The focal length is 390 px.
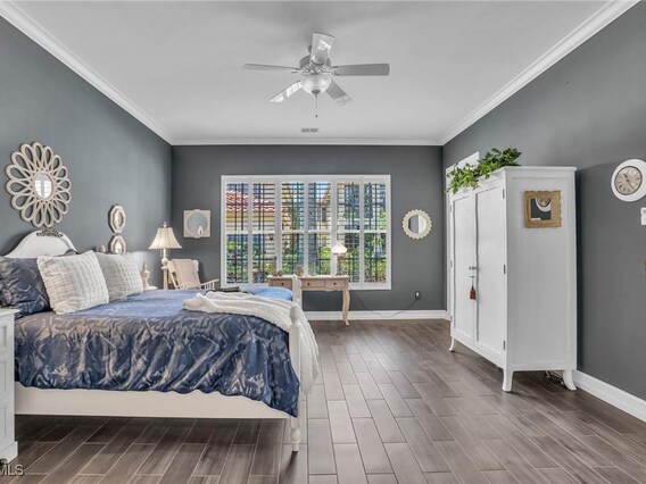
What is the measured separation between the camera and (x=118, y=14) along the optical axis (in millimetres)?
2801

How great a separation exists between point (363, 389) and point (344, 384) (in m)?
0.19

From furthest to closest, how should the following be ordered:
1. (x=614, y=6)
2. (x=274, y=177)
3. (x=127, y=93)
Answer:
(x=274, y=177) > (x=127, y=93) > (x=614, y=6)

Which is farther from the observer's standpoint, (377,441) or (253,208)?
(253,208)

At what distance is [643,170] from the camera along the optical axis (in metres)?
2.75

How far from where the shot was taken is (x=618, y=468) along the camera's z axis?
2133mm

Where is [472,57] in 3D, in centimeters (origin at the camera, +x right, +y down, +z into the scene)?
(136, -169, 359)

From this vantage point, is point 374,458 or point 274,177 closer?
point 374,458

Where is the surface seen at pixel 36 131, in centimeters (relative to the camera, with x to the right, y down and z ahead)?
(-230, -89, 303)

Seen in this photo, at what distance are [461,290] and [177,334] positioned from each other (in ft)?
10.1

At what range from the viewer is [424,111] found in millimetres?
5027

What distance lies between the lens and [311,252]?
20.9ft

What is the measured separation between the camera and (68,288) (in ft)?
8.39

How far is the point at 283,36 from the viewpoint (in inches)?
124

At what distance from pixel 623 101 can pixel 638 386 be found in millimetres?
2055

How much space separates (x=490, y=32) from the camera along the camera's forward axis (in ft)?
10.4

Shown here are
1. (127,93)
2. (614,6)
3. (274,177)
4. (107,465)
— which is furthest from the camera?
(274,177)

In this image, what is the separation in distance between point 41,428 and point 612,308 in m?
4.15

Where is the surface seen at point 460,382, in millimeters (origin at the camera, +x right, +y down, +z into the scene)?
(1197, 1231, 3434)

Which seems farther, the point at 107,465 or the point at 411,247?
the point at 411,247

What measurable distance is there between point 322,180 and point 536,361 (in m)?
4.09

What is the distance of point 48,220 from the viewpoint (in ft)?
10.4

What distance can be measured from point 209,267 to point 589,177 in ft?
16.8
